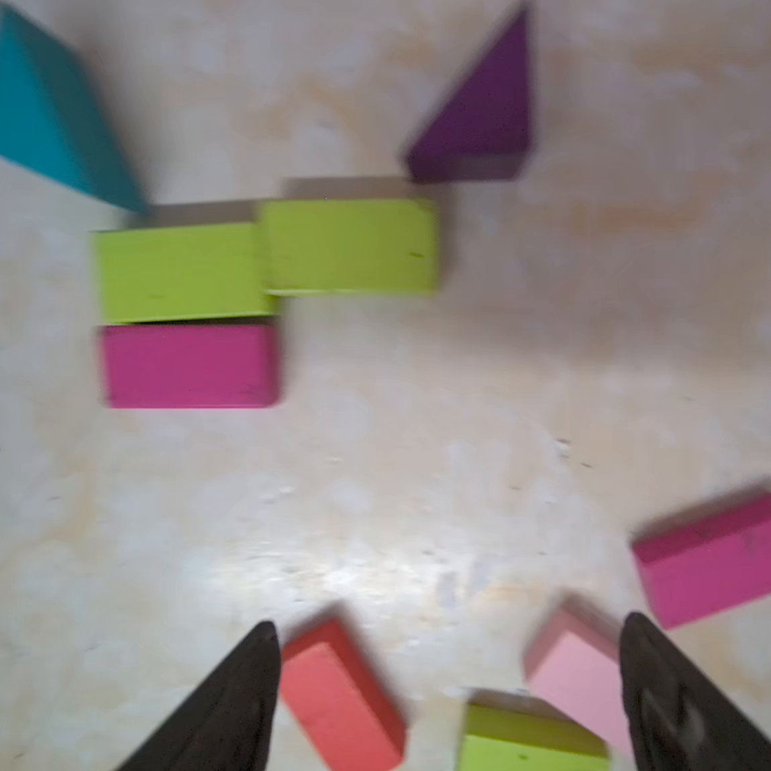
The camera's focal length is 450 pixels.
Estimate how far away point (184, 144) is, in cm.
16.7
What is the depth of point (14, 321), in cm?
17.8
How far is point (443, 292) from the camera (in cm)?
17.3
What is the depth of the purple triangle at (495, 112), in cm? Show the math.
True span ≈ 2.8 cm
Edges: (458, 83), (531, 141)
Span in the image = √((531 - 458)² + (141 - 83)²) = 93 px
Distance = focal length × true span / span in the image = 450 × 2.8 / 93 = 13.5 cm
